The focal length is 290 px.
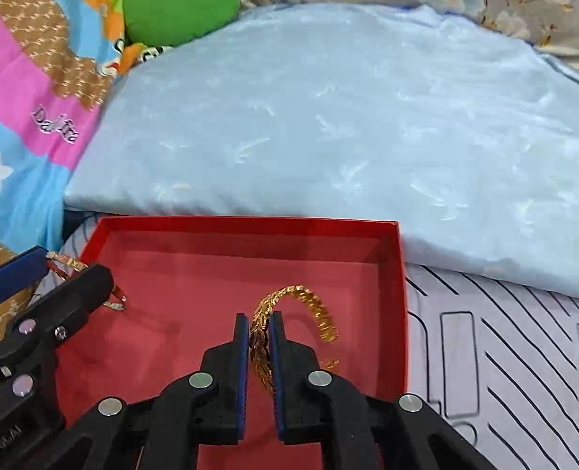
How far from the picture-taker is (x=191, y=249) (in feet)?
0.771

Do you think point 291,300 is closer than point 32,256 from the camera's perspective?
No

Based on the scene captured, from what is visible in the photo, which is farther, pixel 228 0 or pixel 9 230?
pixel 228 0

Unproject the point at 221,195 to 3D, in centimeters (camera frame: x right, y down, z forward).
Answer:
(-5.5, -3.3, 23.6)

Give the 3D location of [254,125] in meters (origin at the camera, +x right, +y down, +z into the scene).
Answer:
(-0.035, -0.116, 0.295)

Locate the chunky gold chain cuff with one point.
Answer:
[317, 308]

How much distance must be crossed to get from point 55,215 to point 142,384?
247mm

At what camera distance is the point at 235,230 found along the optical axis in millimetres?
210

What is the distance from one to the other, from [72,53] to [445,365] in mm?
705

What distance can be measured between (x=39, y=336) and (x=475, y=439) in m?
0.238

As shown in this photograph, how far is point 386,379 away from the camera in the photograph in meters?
0.151

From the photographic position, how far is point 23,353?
2.15 inches

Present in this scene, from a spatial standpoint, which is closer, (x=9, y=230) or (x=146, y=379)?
(x=146, y=379)

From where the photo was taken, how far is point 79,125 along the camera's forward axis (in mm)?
351

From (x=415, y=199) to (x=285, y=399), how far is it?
0.622ft

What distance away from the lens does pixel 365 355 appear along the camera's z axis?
0.178m

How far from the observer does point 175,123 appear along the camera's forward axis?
1.052ft

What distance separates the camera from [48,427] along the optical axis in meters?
0.049
